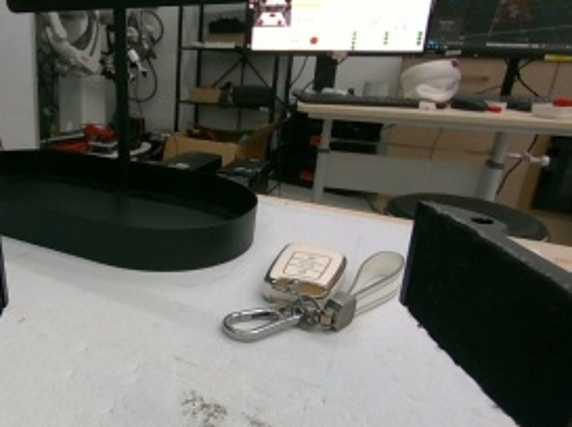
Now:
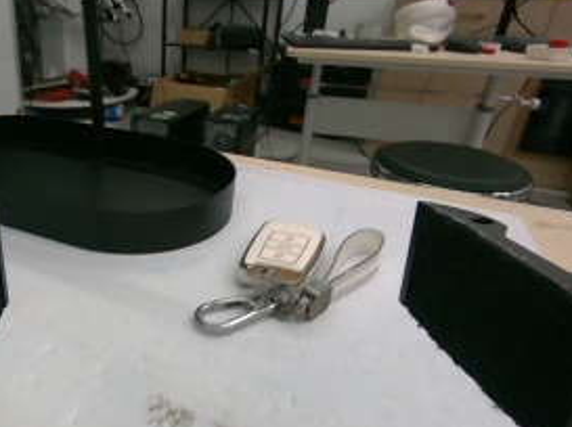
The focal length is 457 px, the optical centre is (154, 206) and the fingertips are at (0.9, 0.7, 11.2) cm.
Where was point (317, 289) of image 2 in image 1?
[342, 300]
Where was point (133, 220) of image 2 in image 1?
[161, 238]
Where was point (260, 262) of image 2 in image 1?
[285, 277]
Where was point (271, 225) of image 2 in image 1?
[293, 246]
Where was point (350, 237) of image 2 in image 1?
[371, 258]
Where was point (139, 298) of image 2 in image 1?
[168, 308]
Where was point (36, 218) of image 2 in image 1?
[66, 237]
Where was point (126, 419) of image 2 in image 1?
[161, 410]
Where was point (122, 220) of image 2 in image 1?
[151, 238]
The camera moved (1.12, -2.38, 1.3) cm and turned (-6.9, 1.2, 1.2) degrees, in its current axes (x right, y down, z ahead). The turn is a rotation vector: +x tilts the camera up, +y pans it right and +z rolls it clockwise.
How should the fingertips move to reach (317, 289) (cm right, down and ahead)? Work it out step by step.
In image 1: (342, 300)
Lens distortion: small
With the camera's turn undone = (342, 300) rotated by (6.9, -1.2, -1.2) degrees = (329, 239)
Parallax in y = 239 - 289 = -50 px
Pixels from centre = 239 - 206 = 33 px
Depth = (focal length * move down - pixels from centre * move ahead) / parallax = (457 * (-2.38) - 33 * 1.3) / (-50) = (-1087.66 - 42.9) / (-50) = -1130.56 / (-50) = 22.6 cm
Right of the camera = (x - centre x) * depth / focal length = (317 - 154) * 22.6 / 457 = 8.1 cm
Down from the camera = (y - centre y) * depth / focal length = (289 - 206) * 22.6 / 457 = 4.1 cm
From the fingertips = (right, down, depth) - fingertips = (8.1, 4.1, 22.6) - (0.9, 0.7, 11.2) = (7.2, 3.4, 11.4) cm
If I closed now, would that point be between the fingertips? no
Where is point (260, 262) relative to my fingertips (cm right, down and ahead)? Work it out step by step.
In image 1: (285, 277)
Lens distortion: small
With the camera's turn undone = (285, 277) rotated by (6.9, -1.2, -1.2) degrees = (274, 219)
Parallax in y = 219 - 262 = -43 px
Pixels from centre = 219 - 206 = 13 px
Depth = (focal length * move down - pixels from centre * move ahead) / parallax = (457 * (-2.38) - 13 * 1.3) / (-43) = (-1087.66 - 16.9) / (-43) = -1104.56 / (-43) = 25.7 cm
Right of the camera = (x - centre x) * depth / focal length = (260 - 154) * 25.7 / 457 = 6.0 cm
Down from the camera = (y - centre y) * depth / focal length = (262 - 206) * 25.7 / 457 = 3.1 cm
From the fingertips = (right, down, depth) - fingertips = (6.0, 3.1, 25.7) - (0.9, 0.7, 11.2) = (5.1, 2.4, 14.5) cm
If I closed now, would that point be between the fingertips? no
